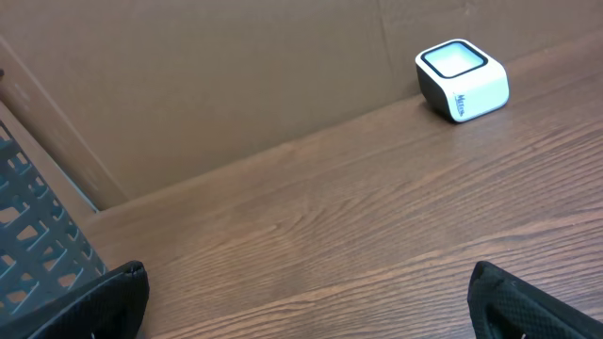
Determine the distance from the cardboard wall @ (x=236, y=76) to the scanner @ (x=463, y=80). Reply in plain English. Roughly 38.9 cm in a straight line.
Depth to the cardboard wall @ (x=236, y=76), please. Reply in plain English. 58.3 cm.
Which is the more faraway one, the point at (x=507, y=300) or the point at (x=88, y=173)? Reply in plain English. The more distant is the point at (x=88, y=173).
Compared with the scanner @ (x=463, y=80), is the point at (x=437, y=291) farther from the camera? no
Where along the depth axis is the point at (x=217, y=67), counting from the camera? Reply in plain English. Approximately 57.5 cm.
